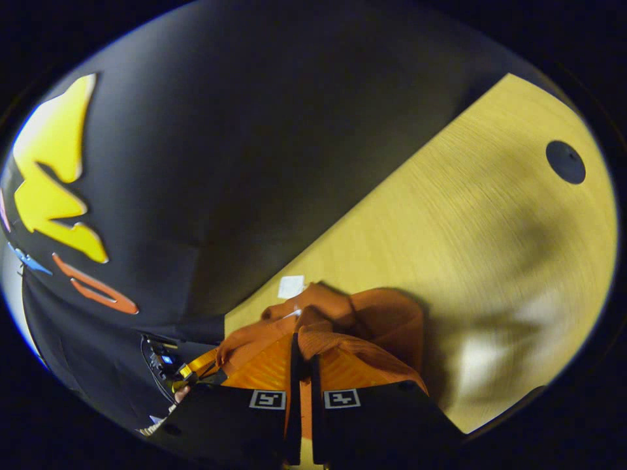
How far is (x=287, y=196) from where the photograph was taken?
0.854ft

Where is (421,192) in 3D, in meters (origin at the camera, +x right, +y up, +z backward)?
(0.123, 0.055, -0.210)

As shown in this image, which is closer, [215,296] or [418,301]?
[418,301]

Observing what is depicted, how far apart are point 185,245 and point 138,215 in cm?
9.4

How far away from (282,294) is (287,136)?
1.050 ft

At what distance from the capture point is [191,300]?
1.394 ft

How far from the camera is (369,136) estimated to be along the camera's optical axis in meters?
0.21

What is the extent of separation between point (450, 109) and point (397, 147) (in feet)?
0.34

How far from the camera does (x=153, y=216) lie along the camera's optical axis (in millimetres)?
214

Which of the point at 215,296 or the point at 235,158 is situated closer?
the point at 235,158

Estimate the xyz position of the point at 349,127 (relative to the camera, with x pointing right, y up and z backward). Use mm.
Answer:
(39, 129, -193)

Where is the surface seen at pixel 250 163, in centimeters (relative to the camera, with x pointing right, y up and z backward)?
(-6.6, 8.6, -20.2)

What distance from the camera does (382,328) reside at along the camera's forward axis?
175 mm

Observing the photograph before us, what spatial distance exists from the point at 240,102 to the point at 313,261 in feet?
0.93

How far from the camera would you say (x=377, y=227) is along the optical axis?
0.836 ft

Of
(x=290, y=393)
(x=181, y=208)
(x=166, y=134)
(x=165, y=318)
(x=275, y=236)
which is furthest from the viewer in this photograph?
(x=165, y=318)

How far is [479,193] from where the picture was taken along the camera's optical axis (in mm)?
149

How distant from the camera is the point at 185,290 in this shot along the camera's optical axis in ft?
1.24

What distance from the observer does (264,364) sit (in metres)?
0.09

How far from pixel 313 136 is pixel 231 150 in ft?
0.28

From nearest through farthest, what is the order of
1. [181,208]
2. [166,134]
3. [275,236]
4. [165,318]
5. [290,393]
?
[290,393] → [166,134] → [181,208] → [275,236] → [165,318]

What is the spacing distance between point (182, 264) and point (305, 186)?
0.26m
